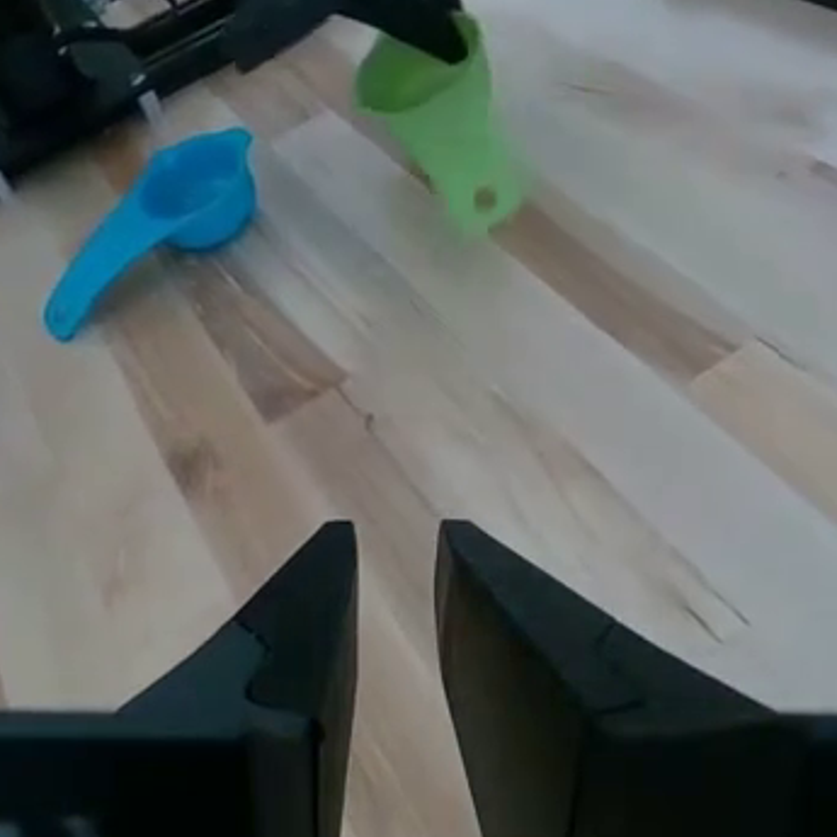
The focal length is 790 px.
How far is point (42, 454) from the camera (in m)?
0.347
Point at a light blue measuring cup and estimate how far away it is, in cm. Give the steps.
Pixel: (154, 219)
Edges: (57, 281), (250, 160)
Size in pixels = √((250 - 57)² + (281 - 160)²) = 228 px
Physical size ≈ 11.4 cm
Depth = focal length · physical size / size in pixels = 790 · 11.4 / 228 = 39.5 cm
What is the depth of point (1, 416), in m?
0.369
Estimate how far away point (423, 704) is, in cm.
24.3
